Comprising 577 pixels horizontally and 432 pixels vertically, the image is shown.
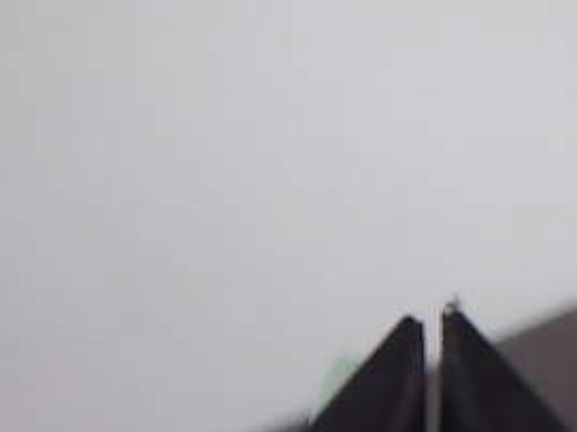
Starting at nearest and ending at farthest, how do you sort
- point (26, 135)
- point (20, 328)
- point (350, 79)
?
point (350, 79)
point (26, 135)
point (20, 328)

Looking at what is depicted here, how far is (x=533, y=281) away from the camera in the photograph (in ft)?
2.602

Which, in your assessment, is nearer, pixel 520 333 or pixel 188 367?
pixel 520 333

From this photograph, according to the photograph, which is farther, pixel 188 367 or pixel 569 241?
pixel 188 367

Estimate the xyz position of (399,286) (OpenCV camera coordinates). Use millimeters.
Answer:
(94, 60, 822)

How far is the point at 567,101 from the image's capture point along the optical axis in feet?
2.425

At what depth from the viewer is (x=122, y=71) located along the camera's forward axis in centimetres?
80.4

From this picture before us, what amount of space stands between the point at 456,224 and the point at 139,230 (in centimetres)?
26.9

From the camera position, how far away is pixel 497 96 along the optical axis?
2.461 feet

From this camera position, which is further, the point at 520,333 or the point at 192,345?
the point at 192,345

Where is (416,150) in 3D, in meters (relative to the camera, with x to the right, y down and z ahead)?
(0.103, -0.053, 0.779)

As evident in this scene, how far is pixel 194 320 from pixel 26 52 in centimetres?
26.5

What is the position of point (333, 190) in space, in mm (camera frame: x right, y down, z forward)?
(37, -21, 805)

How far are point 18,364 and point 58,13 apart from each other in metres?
0.320

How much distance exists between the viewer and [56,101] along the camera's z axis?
0.823 m

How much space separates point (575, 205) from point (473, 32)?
0.542 ft

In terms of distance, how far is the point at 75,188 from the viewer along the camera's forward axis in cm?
84.7

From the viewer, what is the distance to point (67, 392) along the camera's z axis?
3.006 feet

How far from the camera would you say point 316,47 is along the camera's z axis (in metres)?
0.765

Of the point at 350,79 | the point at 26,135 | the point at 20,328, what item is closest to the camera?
the point at 350,79

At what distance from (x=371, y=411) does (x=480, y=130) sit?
68.5 cm

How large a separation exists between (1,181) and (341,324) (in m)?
0.311

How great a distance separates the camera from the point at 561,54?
728mm
